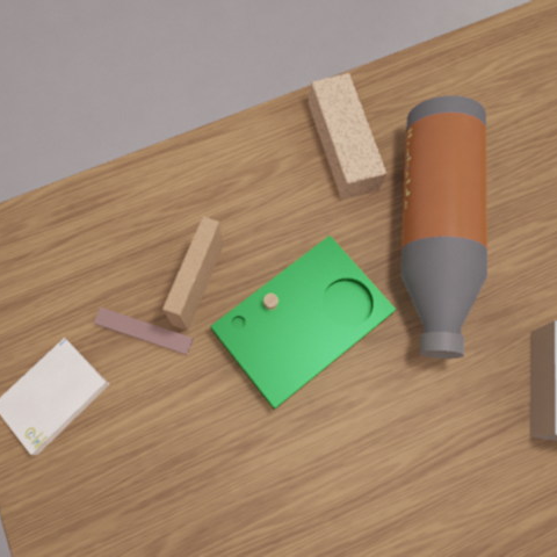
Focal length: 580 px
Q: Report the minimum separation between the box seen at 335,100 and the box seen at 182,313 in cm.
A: 10.5cm
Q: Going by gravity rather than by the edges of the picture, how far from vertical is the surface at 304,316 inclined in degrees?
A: 90°
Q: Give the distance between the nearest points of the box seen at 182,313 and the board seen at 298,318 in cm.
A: 1.6cm
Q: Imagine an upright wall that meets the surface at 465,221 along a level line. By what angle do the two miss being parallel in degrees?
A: 77°
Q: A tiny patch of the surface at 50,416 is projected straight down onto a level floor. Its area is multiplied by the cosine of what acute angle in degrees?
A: 14°
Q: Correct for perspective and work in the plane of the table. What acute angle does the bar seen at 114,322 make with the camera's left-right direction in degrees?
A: 18°
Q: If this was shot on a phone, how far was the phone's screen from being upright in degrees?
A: 72°
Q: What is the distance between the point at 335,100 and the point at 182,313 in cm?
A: 21.6cm
